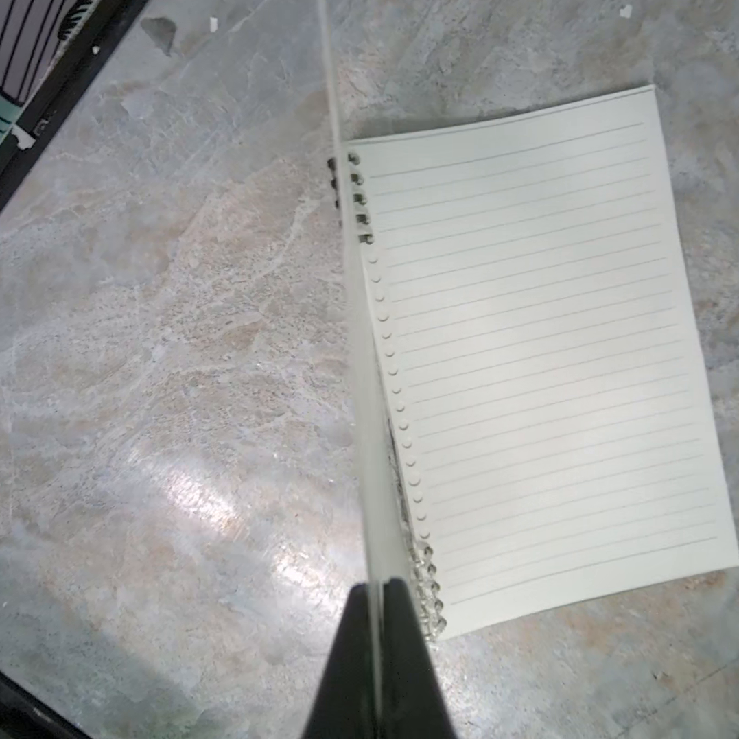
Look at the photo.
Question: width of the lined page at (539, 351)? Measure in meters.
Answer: Approx. 0.184 meters

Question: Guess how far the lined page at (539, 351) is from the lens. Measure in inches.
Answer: Approx. 10.5 inches

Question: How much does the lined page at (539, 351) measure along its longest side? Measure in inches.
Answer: Approx. 10.4 inches

